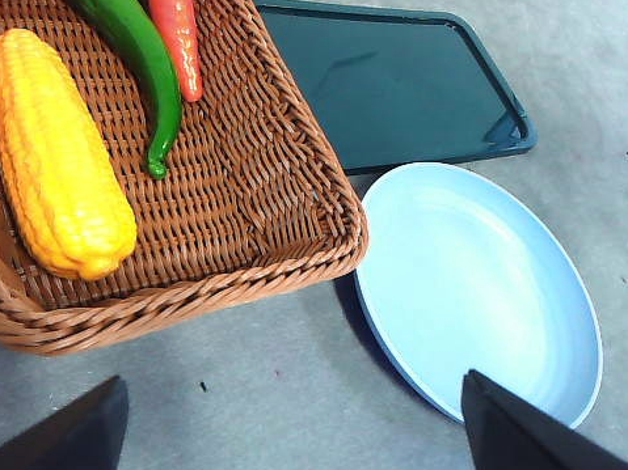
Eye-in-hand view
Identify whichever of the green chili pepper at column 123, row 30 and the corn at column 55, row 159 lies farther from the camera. green chili pepper
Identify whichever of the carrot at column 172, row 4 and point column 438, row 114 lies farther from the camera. point column 438, row 114
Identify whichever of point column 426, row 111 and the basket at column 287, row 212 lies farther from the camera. point column 426, row 111
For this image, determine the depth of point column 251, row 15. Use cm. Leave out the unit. 36.7
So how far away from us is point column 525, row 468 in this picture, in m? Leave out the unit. 0.094
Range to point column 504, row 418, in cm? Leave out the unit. 10.0
